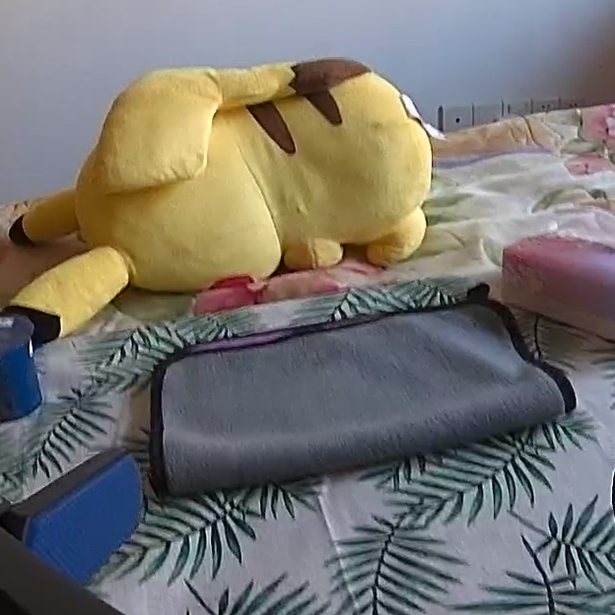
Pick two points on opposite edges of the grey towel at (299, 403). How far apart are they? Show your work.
True span ≈ 28.4 cm
Edges: (153, 429), (540, 362)
Span in the image = √((540 - 153)² + (429 - 362)²) = 393 px
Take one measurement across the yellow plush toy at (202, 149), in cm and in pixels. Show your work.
True span ≈ 21.9 cm
Edges: (184, 69), (231, 276)
Span in the image = √((231 - 184)² + (276 - 69)²) = 212 px
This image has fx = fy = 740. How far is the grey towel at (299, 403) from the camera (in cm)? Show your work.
Depth = focal length × true span / span in the image = 740 × 28.4 / 393 = 53.5 cm
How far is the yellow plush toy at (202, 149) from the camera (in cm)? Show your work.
Depth = focal length × true span / span in the image = 740 × 21.9 / 212 = 76.4 cm
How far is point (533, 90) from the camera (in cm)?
186.0
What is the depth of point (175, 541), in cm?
40.9
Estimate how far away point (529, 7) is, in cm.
175.5
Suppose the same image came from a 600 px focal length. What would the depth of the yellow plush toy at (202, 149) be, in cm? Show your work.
Depth = focal length × true span / span in the image = 600 × 21.9 / 212 = 62.0 cm
